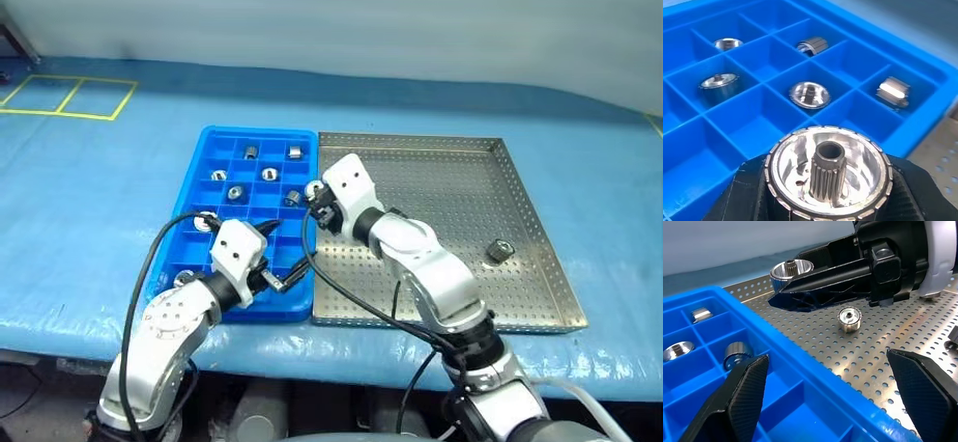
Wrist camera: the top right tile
40 mm — is the metal roller at pixel (825, 190) closer than that to the camera?
Answer:
no
What's the range from the camera to pixel (846, 217)? I need it in millimetres. Number only.
Answer:
70
How far from the camera would you say pixel (889, 141) is? I need it in millimetres. Number only.
Answer:
196
Who's farther from the camera here, pixel (732, 113) or pixel (761, 174)?
Answer:
pixel (732, 113)
Does the camera see pixel (842, 62) at a greater distance than pixel (784, 179)?
Answer:
yes
Calculate the distance from pixel (784, 179) to the metal roller at pixel (825, 190). I need it in millimetres. Number only.
Answer:
12
